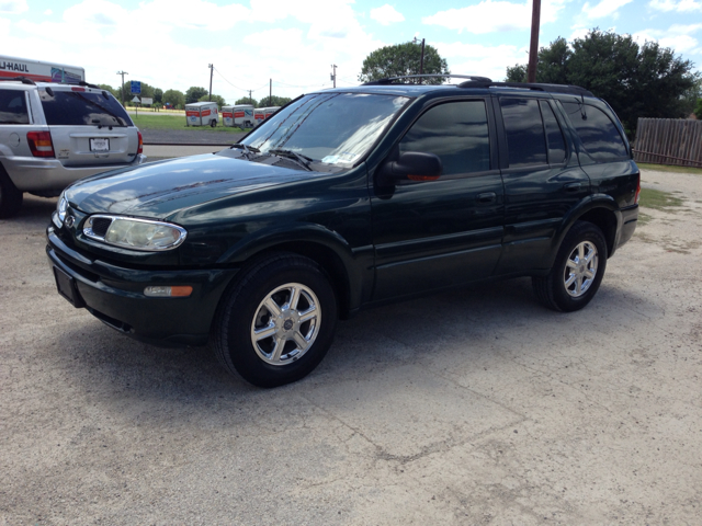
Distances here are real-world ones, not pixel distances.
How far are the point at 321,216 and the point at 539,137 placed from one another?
7.29 ft

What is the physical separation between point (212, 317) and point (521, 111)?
2.96 m

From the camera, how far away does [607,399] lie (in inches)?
147

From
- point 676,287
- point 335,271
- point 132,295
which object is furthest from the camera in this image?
point 676,287

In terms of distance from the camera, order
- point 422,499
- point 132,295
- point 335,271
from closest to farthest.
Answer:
point 422,499
point 132,295
point 335,271

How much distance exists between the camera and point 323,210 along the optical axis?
143 inches

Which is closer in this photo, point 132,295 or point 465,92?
point 132,295

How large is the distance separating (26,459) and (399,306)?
323 cm

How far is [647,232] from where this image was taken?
30.8 ft

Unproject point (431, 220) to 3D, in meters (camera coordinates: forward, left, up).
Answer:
(4.13, -0.54, 0.28)

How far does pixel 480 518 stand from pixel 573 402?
4.49 ft

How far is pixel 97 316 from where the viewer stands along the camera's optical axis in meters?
3.52

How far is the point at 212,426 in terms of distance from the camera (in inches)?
126

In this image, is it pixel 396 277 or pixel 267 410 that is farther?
pixel 396 277

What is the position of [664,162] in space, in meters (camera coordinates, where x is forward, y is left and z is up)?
(25.67, -13.05, 4.18)

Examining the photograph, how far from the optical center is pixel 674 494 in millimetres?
2812

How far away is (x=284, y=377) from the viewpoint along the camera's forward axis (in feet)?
11.9

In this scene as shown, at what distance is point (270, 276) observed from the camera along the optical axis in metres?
3.42

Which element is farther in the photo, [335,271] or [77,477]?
[335,271]

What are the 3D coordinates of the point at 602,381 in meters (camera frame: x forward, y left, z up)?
(4.00, -1.63, -0.77)

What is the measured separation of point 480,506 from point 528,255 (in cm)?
259

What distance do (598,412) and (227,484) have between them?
2.15 m

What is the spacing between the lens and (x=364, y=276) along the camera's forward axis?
3.87m
